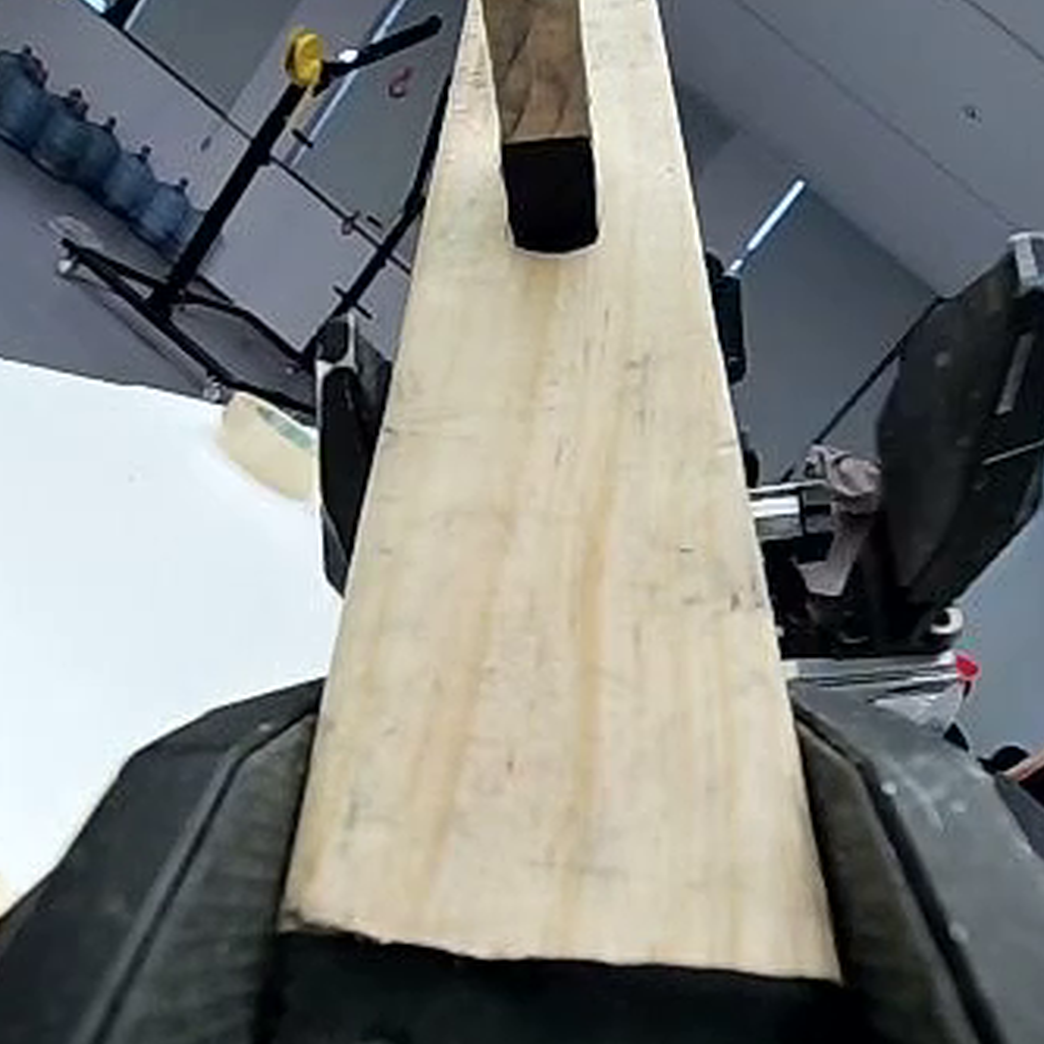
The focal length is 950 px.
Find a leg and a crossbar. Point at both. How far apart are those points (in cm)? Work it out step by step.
Leg: at (562, 484), depth ≈ 9.7 cm
Crossbar: at (518, 17), depth ≈ 10.3 cm
Difference across the image ≈ 5.1 cm
Depth difference = 10.3 − 9.7 = 0.6 cm
Straight-line distance = √(difference across the image² + depth difference²) = √(5.1² + 0.6²) = 5.1 cm
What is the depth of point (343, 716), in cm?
8.2
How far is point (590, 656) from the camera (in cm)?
8.6
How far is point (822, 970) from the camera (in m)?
0.070
